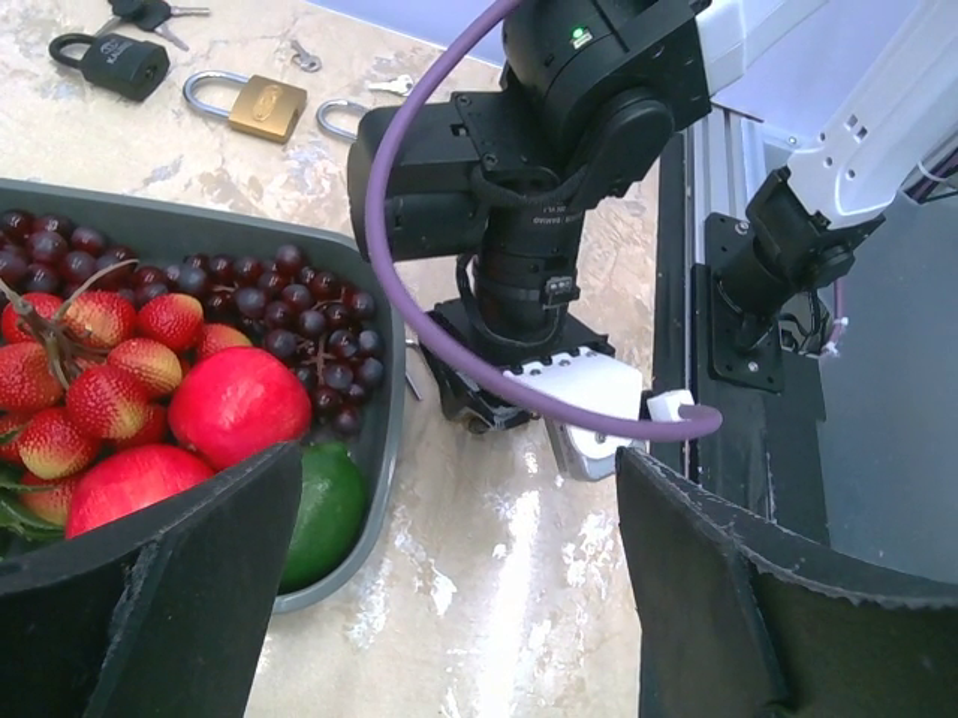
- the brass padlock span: 0.107m
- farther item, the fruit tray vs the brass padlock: the brass padlock
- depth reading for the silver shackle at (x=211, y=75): 0.541m
